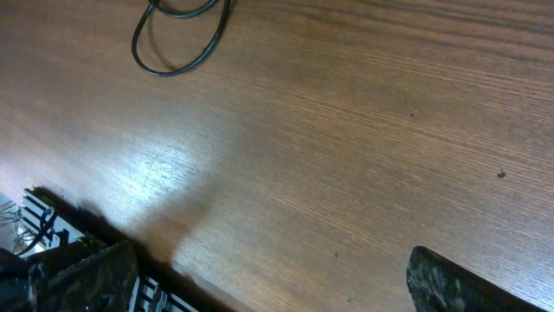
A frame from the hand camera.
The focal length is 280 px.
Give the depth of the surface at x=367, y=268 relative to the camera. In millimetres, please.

252mm.

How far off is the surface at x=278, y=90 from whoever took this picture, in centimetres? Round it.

28cm.

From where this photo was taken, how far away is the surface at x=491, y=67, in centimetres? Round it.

21cm.

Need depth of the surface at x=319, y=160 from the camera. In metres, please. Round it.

0.27m.

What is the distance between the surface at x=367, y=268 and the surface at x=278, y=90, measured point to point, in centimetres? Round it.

19cm.

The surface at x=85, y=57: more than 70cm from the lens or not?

No.

